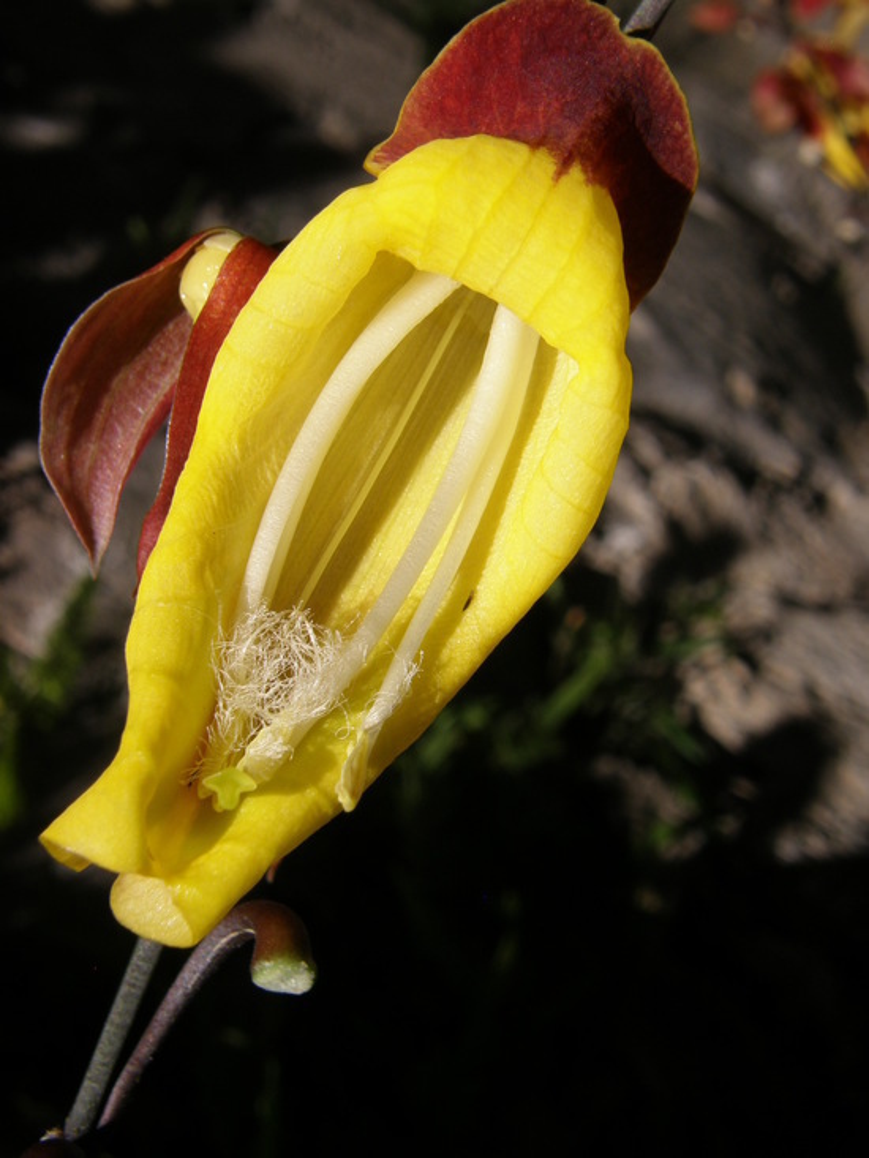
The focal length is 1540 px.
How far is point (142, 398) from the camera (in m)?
0.092
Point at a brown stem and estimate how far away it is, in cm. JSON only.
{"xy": [266, 972], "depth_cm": 7.9}
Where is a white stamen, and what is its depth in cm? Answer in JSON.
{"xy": [471, 496], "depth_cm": 8.4}
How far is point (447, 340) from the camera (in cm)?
8.7
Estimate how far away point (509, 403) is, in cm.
8.3
